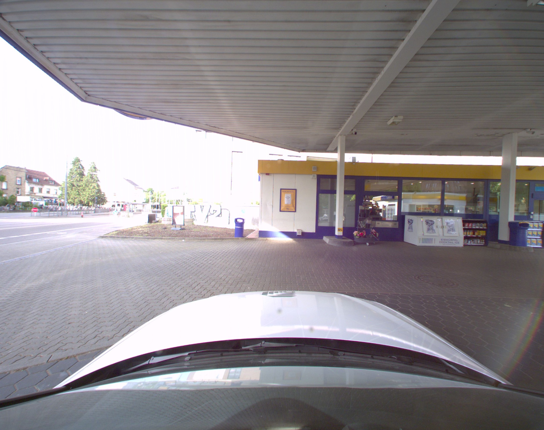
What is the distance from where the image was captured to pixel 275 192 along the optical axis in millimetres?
9358

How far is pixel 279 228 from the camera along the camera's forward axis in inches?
370

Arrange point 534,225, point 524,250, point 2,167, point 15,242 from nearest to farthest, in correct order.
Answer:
point 524,250
point 534,225
point 15,242
point 2,167

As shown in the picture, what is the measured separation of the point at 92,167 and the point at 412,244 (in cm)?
8587

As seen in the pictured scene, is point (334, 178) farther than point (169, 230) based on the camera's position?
No

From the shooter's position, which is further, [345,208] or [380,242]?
[345,208]

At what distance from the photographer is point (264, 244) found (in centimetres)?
809

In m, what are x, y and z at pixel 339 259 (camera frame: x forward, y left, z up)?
(6.03, -1.88, -1.33)

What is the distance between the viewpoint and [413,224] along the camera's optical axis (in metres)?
8.55

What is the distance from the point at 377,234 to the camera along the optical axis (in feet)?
30.4

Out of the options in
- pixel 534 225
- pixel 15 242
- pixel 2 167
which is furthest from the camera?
pixel 2 167

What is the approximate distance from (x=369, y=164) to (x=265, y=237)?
572 centimetres

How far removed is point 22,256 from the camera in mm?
7133

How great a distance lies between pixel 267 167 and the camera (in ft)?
30.4

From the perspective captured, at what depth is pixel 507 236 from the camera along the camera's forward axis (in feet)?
26.7

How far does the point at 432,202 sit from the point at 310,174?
10150mm

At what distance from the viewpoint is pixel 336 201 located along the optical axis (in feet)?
29.7

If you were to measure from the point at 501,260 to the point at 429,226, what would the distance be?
7.46ft

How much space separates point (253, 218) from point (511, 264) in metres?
12.0

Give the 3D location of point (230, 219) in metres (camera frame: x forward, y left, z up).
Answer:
(15.64, 3.45, -0.44)

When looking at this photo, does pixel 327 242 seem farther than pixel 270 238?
No

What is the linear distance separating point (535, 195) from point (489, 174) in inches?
87.5

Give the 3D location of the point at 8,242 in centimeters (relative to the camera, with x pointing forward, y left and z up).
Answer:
(989, 1297, -137)
